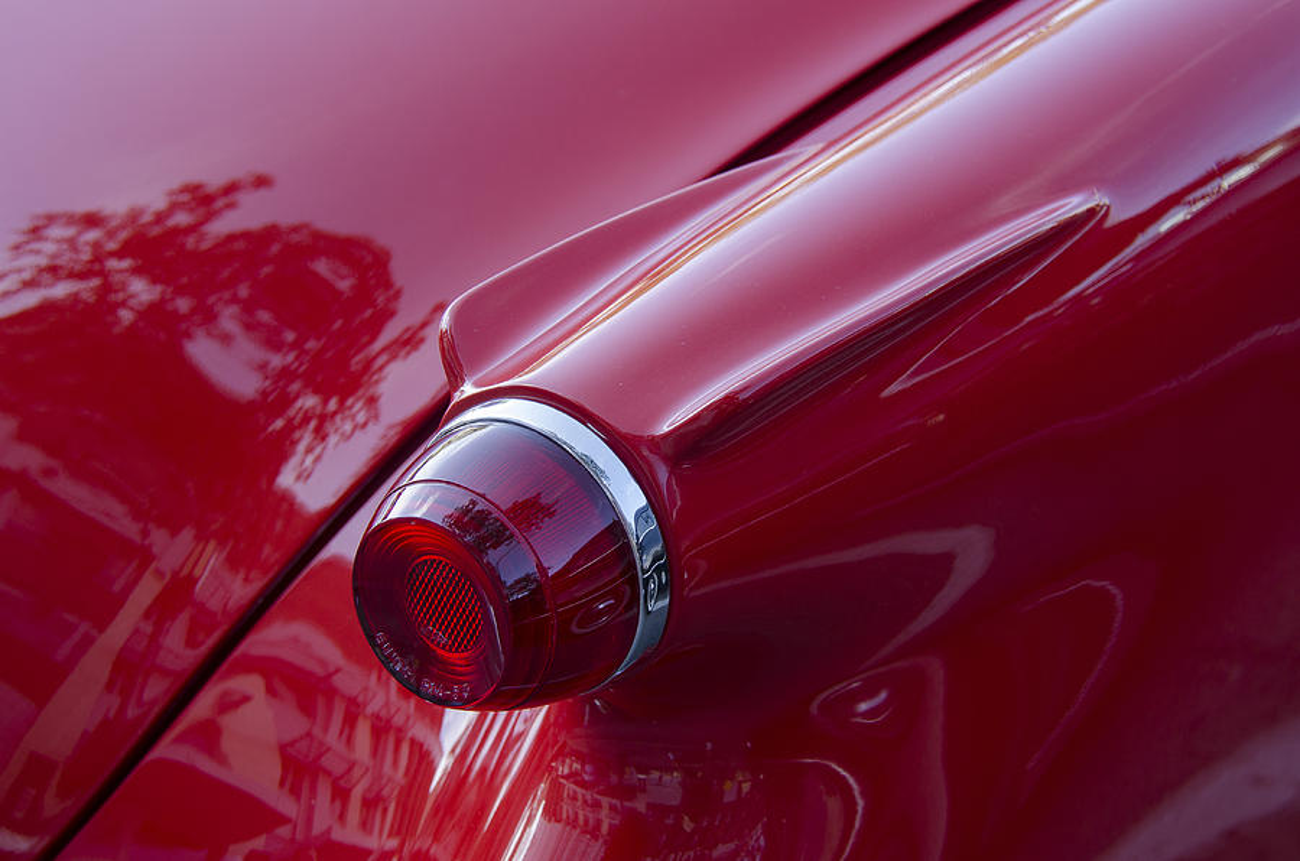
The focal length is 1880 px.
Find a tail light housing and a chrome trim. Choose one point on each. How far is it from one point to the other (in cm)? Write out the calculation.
Tail light housing: pixel (512, 564), depth ≈ 64.6 cm
Chrome trim: pixel (613, 490), depth ≈ 65.2 cm
Gap across the image ≈ 4.3 cm
Depth gap = 65.2 − 64.6 = 0.6 cm
Total distance = √(gap across the image² + depth gap²) = √(4.3² + 0.6²) = 4.3 cm
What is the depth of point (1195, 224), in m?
0.71
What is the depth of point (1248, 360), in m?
0.72
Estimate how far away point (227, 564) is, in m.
0.86
